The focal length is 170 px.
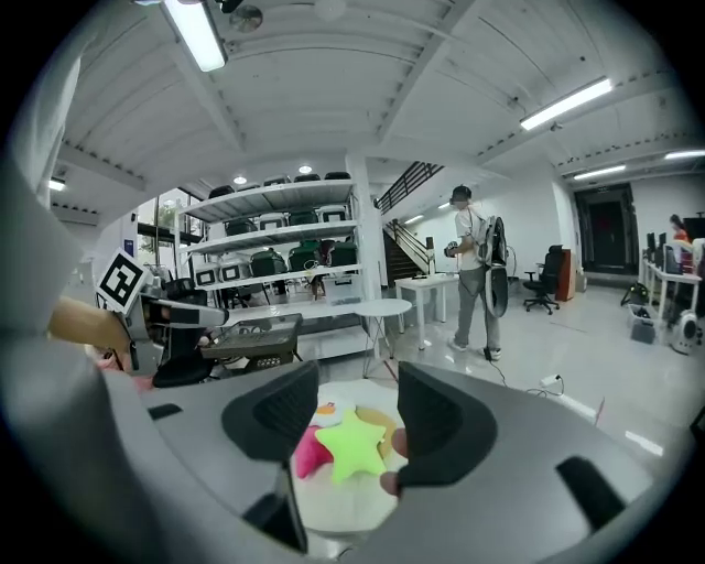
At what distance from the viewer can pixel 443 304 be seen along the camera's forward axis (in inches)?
94.63

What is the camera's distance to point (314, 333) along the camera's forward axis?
221.3cm

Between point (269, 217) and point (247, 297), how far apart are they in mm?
1301

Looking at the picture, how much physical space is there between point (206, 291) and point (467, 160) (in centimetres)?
446.9

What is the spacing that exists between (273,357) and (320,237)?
58.72 inches

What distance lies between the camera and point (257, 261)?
157.1 cm

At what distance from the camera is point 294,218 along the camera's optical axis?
164.7 centimetres

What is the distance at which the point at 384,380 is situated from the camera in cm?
139.0

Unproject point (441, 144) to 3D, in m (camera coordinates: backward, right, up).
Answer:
(-2.203, 1.470, 2.364)

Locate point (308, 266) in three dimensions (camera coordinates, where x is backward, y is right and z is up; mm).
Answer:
(-1683, -488, 162)

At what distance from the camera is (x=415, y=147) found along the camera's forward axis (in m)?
2.200

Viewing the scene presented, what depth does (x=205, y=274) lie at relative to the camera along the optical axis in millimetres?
1499

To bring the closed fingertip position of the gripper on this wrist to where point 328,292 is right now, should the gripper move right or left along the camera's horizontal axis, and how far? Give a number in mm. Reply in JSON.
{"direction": "left", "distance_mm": 286}

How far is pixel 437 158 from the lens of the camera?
2.313 meters

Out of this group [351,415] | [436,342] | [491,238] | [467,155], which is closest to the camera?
[351,415]

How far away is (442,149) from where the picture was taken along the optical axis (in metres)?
2.287

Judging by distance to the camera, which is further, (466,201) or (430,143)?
(430,143)

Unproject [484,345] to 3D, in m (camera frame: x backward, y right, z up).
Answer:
(-1.600, 1.505, -0.750)

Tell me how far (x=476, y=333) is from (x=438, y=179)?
13.145 ft

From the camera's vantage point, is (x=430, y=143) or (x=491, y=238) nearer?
(x=491, y=238)

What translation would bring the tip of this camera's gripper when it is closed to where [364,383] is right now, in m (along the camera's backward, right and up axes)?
(-0.948, 0.063, -0.663)

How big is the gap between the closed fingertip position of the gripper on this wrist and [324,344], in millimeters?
1947

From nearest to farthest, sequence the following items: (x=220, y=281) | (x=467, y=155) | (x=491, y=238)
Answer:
(x=491, y=238) < (x=220, y=281) < (x=467, y=155)

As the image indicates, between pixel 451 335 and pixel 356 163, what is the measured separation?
8.878 ft

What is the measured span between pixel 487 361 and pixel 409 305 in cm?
105.4

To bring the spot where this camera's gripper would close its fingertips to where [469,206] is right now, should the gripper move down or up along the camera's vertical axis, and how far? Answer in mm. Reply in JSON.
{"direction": "up", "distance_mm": 770}
